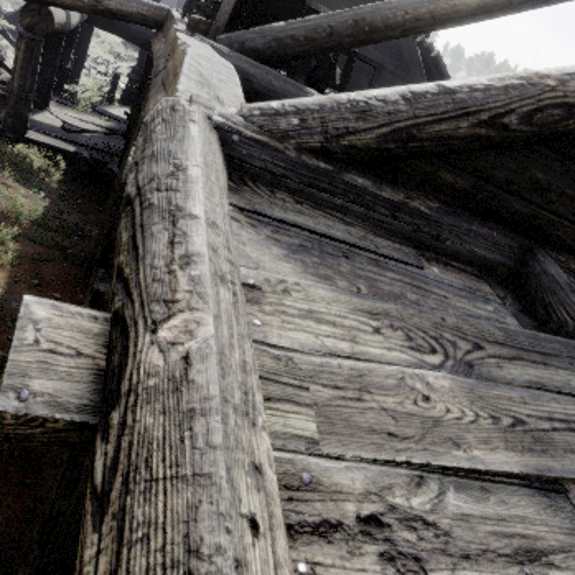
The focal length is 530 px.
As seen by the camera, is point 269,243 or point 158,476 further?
point 269,243

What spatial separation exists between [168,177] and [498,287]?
195cm

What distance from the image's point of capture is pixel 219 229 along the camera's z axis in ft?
6.10

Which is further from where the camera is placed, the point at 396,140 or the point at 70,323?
the point at 396,140

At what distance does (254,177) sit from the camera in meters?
2.63

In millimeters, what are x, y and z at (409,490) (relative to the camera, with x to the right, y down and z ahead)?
(348, 578, 1415)

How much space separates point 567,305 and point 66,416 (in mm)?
2585

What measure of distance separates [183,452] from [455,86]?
8.17ft

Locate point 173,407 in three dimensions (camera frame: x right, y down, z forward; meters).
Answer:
(-0.24, 0.26, 1.12)

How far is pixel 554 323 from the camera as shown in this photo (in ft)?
9.12

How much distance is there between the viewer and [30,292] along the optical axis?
668 cm

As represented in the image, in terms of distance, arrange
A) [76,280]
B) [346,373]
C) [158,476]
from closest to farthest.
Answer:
[158,476], [346,373], [76,280]

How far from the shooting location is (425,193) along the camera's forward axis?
3071 millimetres

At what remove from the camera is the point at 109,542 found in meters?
0.92

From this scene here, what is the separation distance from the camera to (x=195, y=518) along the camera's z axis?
911 millimetres

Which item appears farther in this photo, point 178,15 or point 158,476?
point 178,15

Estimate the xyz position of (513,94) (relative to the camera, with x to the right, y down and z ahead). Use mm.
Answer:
(1149, -953, 2780)

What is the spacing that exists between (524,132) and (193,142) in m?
1.74

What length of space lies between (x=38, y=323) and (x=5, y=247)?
6662 millimetres

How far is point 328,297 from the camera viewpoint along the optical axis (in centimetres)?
205

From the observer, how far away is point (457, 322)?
2.27m

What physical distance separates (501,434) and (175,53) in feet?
13.7

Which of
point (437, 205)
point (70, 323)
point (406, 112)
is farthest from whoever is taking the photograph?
point (437, 205)
